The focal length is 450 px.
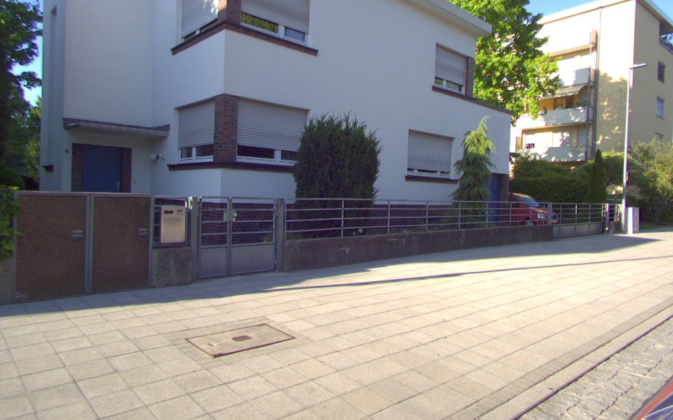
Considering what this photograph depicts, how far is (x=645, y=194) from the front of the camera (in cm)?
3333

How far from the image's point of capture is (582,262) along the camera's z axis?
1053cm

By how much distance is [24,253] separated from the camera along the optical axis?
4.84 meters

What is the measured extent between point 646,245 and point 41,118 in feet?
63.0

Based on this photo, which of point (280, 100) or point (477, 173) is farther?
point (477, 173)

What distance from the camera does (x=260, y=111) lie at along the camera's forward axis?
10.8 meters

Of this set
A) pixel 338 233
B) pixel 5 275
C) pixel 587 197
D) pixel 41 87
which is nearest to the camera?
pixel 5 275

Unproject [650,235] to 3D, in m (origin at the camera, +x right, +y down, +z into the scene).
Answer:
(11.84, 0.92, 18.28)

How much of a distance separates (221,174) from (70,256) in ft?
16.7

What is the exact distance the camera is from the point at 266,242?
7.42 m

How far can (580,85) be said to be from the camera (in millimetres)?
34082

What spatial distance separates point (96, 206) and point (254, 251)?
2.60 m

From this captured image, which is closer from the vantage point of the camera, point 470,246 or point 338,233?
point 338,233

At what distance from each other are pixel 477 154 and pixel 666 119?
32.6 metres

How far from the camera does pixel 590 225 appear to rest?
18.7 meters

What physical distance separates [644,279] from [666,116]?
120 ft

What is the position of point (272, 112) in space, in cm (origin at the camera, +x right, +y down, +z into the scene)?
(-162, -237, 1111)

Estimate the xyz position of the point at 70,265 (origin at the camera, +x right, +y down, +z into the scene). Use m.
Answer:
(-3.23, 0.65, 5.18)

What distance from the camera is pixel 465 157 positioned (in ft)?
48.6

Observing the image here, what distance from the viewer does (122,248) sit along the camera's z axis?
5627mm

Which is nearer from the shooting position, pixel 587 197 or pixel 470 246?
pixel 470 246

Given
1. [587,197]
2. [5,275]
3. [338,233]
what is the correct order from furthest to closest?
[587,197] > [338,233] > [5,275]

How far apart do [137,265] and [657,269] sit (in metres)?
10.7
